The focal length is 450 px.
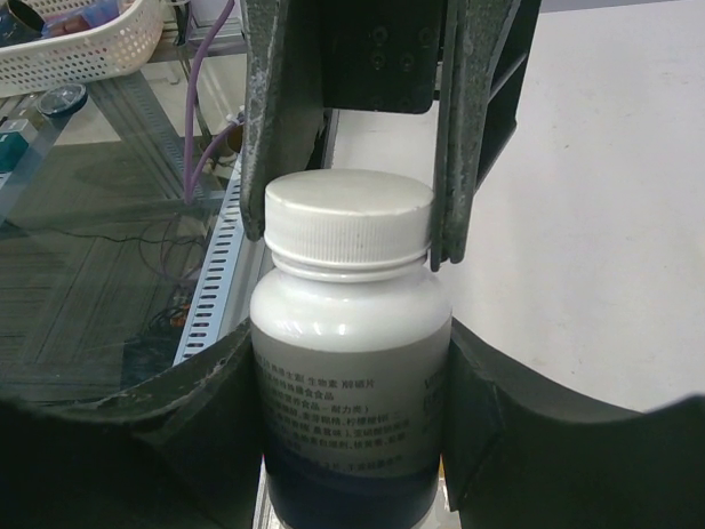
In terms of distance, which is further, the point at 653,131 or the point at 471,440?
the point at 653,131

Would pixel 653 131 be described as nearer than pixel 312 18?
No

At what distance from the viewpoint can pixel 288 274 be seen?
3.98 inches

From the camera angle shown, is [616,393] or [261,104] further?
[616,393]

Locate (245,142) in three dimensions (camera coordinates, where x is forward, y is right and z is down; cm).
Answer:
(10.4, -2.5, -2.9)

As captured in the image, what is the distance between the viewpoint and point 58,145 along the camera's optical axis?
0.739 meters

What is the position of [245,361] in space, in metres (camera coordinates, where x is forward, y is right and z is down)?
(0.105, -0.025, 0.023)

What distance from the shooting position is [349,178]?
11.0 cm

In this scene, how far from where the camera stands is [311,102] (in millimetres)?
142

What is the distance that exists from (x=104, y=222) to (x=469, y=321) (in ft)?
1.963

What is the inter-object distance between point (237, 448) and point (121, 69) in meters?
0.778

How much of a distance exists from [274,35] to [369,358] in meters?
0.077

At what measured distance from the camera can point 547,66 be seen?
591 mm

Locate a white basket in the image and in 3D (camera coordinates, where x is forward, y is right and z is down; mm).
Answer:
(82, 34), at (643, -390, -332)

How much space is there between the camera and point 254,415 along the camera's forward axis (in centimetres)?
11.4

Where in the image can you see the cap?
[349,217]

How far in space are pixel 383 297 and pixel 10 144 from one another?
0.781 m

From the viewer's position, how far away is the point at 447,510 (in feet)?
1.042

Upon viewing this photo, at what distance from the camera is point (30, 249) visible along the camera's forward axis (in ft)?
2.283
